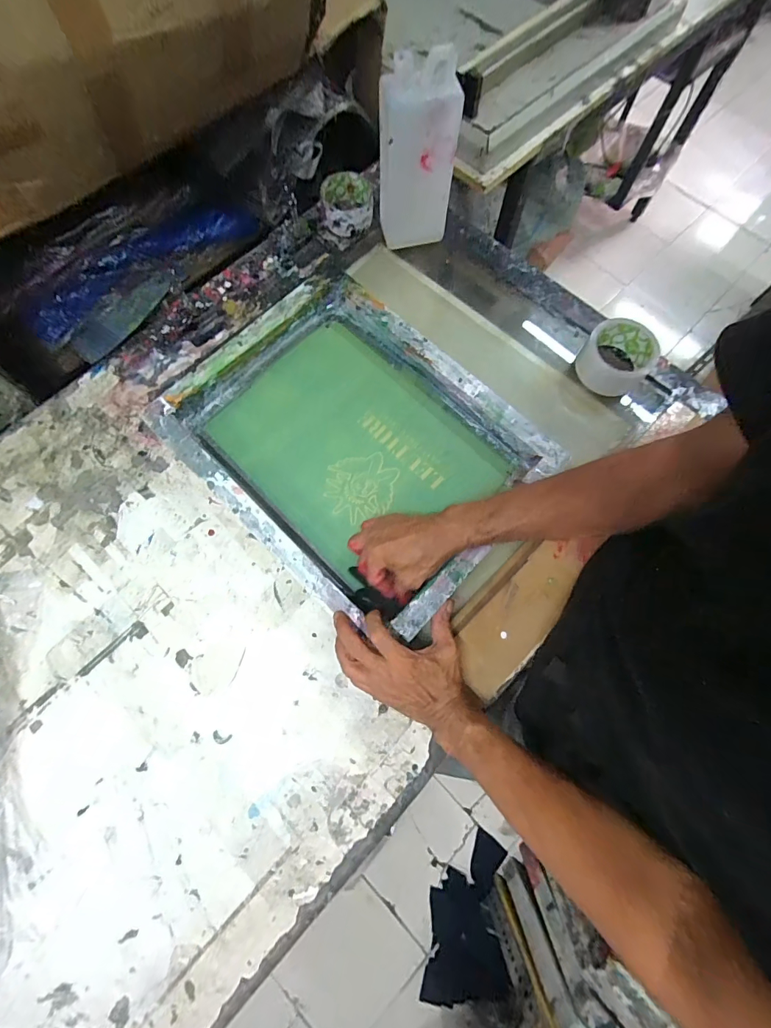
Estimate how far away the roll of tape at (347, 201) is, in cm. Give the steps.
Edges: (347, 171), (347, 239)
Real span ≈ 11.0 cm
Span in pixels = 239 − 171 = 68 px
Focal length ≈ 410 px
Distance = focal length × real span / span in pixels = 410 × 11.0 / 68 = 66.3 cm
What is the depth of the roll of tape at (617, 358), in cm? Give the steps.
Edges: (642, 324), (591, 392)
Real span ≈ 12.3 cm
Span in pixels = √((642 − 591)² + (392 − 324)²) = 85 px
Distance = focal length × real span / span in pixels = 410 × 12.3 / 85 = 59.3 cm
